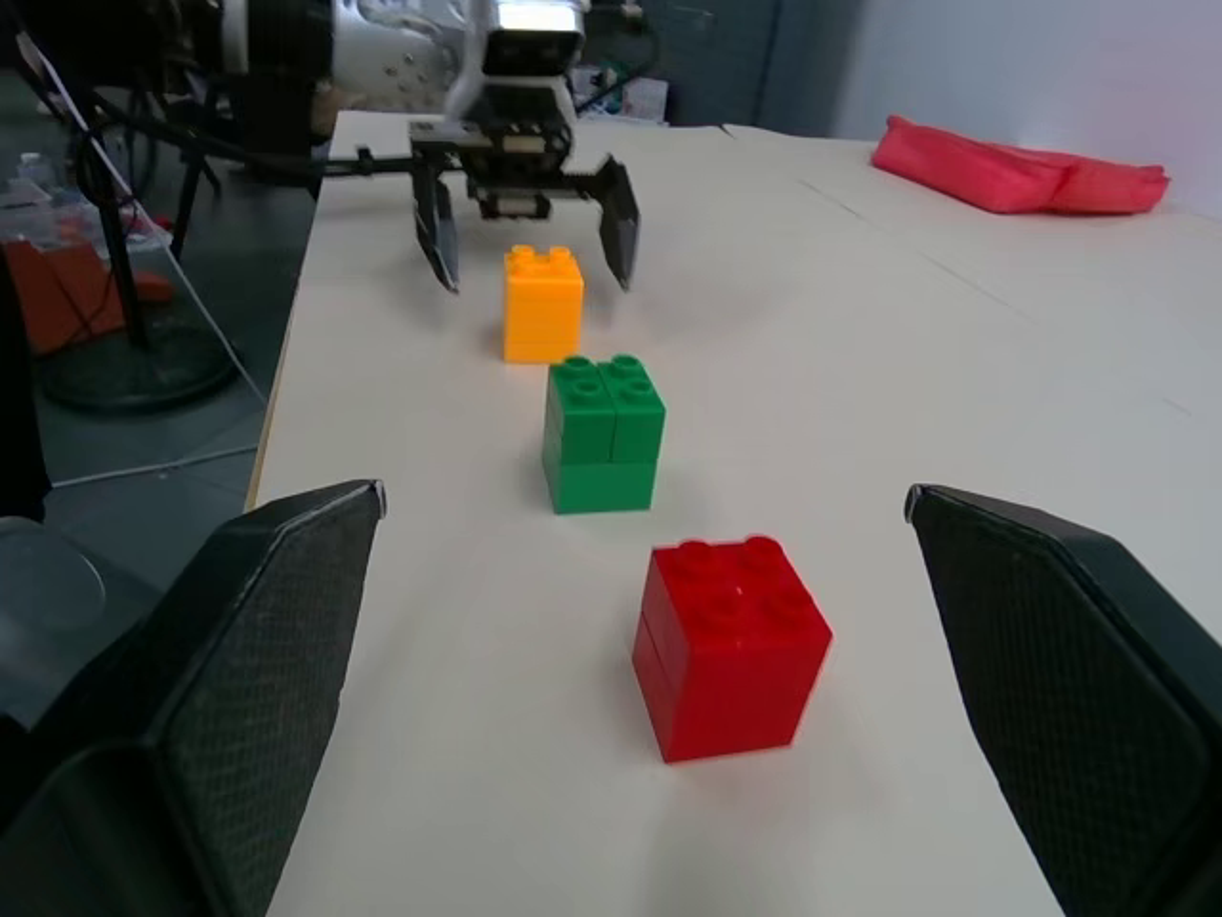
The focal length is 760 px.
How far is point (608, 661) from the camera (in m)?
0.183
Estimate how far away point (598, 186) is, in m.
0.366
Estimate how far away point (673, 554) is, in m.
0.163
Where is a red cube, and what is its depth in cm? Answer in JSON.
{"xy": [732, 646], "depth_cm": 14.3}
